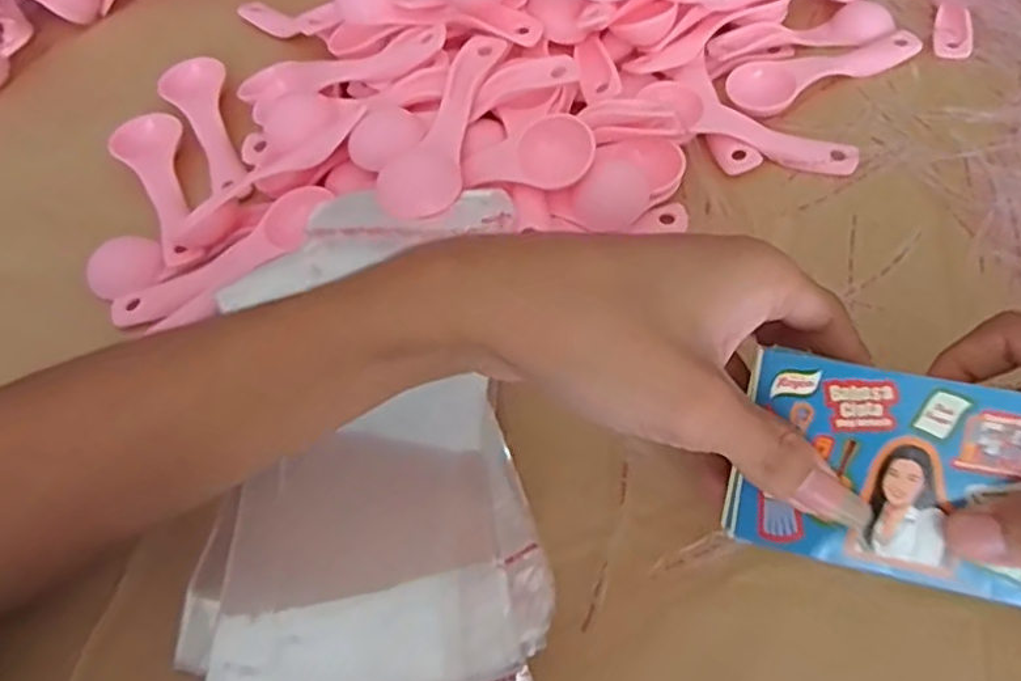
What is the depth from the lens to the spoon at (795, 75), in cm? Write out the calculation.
Opposite edges: (724, 91), (921, 49)
True size across the view ≈ 10.6 cm
Size in pixels = √((921 - 724)² + (91 - 49)²) = 201 px
Focal length ≈ 760 px
Distance = focal length × true size / size in pixels = 760 × 10.6 / 201 = 40.1 cm
